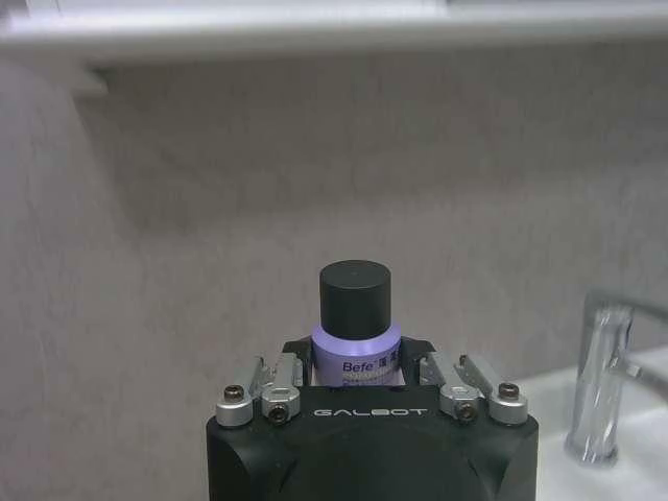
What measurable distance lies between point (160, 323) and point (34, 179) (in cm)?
16.3

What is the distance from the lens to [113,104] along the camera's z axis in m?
0.349

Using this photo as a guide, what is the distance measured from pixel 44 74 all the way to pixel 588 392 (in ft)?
1.864

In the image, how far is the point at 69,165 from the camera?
0.350m

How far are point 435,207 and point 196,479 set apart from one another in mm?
383

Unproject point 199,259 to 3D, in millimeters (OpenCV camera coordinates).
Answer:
(-129, 3, 390)

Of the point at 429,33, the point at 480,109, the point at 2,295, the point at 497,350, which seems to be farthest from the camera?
the point at 497,350

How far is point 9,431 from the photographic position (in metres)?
0.379

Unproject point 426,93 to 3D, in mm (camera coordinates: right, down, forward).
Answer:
(90, -162, 410)

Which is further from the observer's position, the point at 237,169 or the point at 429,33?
the point at 237,169

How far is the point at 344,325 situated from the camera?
18.8cm

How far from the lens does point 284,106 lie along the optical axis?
38.1 cm

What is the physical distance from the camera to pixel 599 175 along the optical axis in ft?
1.557

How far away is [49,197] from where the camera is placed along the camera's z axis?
351mm

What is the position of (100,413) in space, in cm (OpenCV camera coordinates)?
(-22.8, 15.3, 39.5)

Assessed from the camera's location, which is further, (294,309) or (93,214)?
(294,309)

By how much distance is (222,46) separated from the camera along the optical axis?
264 millimetres

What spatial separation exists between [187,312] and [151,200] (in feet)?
0.361

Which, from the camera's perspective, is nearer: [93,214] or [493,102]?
[93,214]

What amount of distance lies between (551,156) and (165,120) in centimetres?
40.2

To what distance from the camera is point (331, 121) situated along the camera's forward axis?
39.3 cm

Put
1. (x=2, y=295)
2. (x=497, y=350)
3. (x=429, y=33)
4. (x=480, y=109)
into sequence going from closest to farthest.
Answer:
(x=429, y=33) < (x=2, y=295) < (x=480, y=109) < (x=497, y=350)

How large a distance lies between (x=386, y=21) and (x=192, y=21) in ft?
0.410
